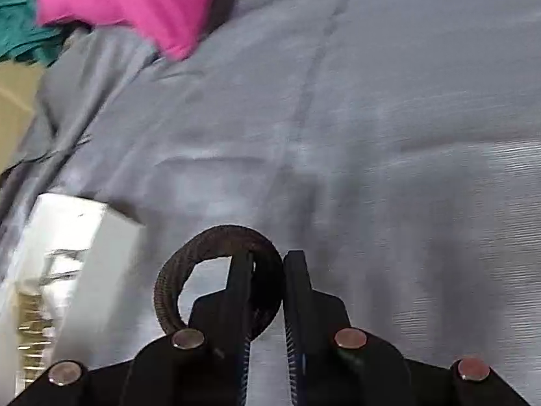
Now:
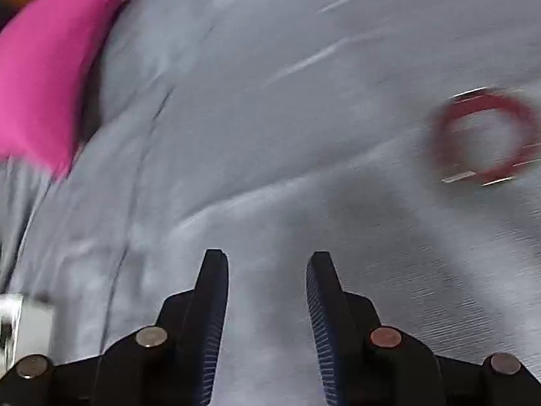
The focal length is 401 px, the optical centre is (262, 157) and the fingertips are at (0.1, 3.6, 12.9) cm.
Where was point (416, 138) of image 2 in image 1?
out of view
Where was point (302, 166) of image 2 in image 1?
out of view
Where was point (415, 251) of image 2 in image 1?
out of view
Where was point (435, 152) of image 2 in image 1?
out of view
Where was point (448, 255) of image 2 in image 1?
out of view
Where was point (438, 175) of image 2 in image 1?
out of view
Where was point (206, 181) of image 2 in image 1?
[435, 112]
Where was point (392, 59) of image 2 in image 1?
out of view
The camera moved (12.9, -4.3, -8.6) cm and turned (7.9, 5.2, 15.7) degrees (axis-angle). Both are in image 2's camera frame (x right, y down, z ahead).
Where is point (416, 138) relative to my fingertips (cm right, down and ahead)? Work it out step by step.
In image 1: out of view, so can't triangulate
Depth by eye: about 21.5 cm
Right of the camera: about 8.7 cm
Down from the camera: about -1.1 cm
Offset = (right, down, depth) - fingertips = (8.7, -1.1, 21.5) - (0.1, 3.6, 12.9) = (8.6, -4.7, 8.6) cm
If I closed now, would that point be between the fingertips? no
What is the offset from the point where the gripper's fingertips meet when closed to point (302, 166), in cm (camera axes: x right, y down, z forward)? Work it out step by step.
In image 1: out of view, so can't triangulate
Depth by eye: about 26.6 cm
Right of the camera = (x - centre x) * depth / focal length = (302 - 262) * 26.6 / 401 = 2.7 cm
Down from the camera = (y - centre y) * depth / focal length = (166 - 157) * 26.6 / 401 = 0.6 cm
Offset = (right, down, depth) - fingertips = (2.7, 0.6, 26.6) - (0.1, 3.6, 12.9) = (2.6, -3.0, 13.7) cm
If I closed now, would that point be between the fingertips? no
